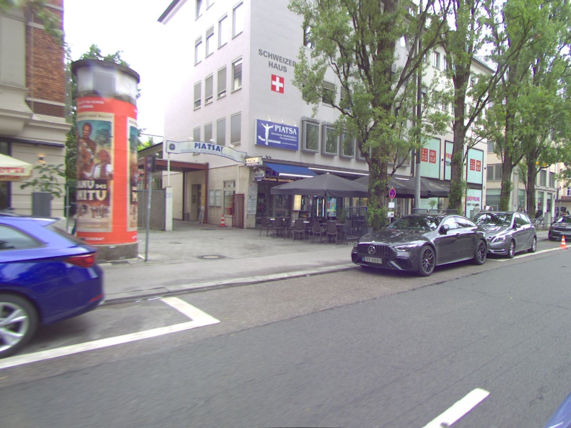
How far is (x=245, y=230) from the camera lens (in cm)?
1854

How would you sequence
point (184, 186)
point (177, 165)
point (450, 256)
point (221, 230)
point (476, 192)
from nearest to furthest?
point (450, 256) → point (221, 230) → point (177, 165) → point (184, 186) → point (476, 192)

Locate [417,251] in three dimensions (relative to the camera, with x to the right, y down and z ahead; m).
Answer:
(2.97, 0.82, 7.86)

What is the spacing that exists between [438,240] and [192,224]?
54.5ft

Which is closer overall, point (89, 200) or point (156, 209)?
point (89, 200)

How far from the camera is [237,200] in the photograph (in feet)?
66.8

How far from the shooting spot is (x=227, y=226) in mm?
20684

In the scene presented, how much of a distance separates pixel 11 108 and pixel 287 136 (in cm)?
1263

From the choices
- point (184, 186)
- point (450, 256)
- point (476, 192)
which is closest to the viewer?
point (450, 256)

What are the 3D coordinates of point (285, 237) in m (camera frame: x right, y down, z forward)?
(0.00, 0.96, 15.44)

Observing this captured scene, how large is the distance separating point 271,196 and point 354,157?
7453 millimetres

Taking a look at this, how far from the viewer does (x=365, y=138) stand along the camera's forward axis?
1435cm

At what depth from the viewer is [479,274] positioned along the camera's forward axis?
26.6 feet

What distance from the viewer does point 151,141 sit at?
65.7 m

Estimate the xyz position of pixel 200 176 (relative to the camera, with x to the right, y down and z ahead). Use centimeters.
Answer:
(-582, -248, 2457)

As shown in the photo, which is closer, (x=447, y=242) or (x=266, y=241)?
(x=447, y=242)

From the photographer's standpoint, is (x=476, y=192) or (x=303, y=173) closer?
(x=303, y=173)

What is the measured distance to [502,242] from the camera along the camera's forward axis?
10.9m

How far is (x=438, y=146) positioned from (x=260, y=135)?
19383mm

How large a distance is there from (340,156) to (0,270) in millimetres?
21634

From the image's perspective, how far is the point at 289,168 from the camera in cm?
1829

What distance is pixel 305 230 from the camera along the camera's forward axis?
581 inches

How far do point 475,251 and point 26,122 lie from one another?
15.8 metres
